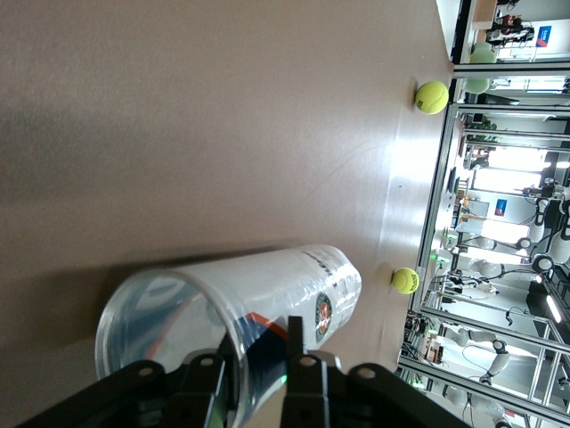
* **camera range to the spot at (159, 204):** 17.9 centimeters
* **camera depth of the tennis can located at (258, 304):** 16.3 centimeters
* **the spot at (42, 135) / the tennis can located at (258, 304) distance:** 11.1 centimeters
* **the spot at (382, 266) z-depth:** 76.8 centimeters
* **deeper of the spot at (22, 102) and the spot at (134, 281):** the spot at (134, 281)
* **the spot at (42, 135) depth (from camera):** 12.4 centimeters
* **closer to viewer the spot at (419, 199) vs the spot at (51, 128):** the spot at (51, 128)
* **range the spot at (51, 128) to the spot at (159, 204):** 6.2 centimeters
